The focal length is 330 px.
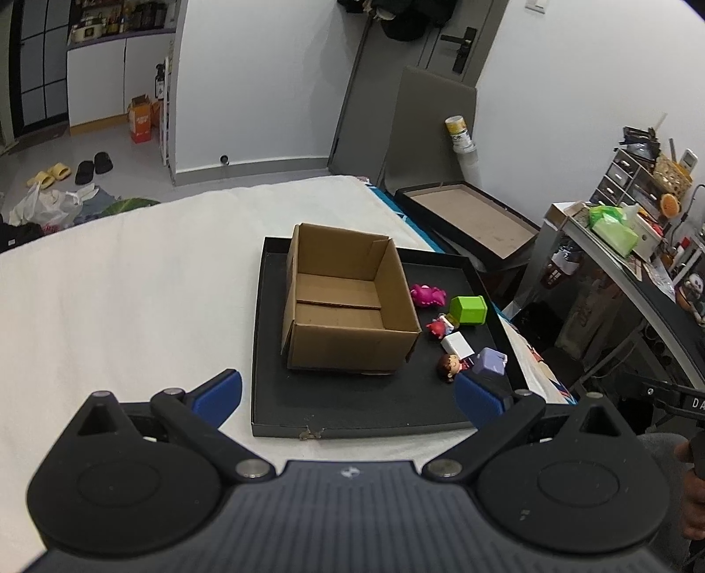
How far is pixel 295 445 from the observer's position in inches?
13.90

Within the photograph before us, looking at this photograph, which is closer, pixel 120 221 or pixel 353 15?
pixel 120 221

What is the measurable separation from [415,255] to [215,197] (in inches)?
17.67

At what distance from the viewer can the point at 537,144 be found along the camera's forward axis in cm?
88.3

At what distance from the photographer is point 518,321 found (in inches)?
36.48

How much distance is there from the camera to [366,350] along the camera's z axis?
0.391 metres

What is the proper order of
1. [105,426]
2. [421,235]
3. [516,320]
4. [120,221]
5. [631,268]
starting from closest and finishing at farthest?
[105,426] → [631,268] → [120,221] → [421,235] → [516,320]

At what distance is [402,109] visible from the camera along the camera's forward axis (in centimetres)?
86.7

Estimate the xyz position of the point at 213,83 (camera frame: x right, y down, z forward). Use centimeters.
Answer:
(-62.8, -97.2, 119.6)

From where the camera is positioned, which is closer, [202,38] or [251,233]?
[251,233]

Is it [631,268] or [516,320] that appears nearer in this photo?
[631,268]

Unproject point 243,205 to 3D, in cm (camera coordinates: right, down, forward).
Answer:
(-22.9, -19.2, 66.8)

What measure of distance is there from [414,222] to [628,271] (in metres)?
0.559

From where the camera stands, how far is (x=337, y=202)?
756mm

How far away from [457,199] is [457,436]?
0.827 m

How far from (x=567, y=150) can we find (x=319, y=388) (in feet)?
3.316

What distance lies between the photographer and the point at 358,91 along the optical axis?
5.023 ft

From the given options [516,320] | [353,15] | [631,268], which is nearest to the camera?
[631,268]

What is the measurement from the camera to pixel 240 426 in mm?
352

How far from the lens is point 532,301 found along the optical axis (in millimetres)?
938

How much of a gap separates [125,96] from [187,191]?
1.375 metres

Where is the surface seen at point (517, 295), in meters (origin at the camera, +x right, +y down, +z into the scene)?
(0.496, 0.004, 0.881)

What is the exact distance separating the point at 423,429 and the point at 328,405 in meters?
0.124
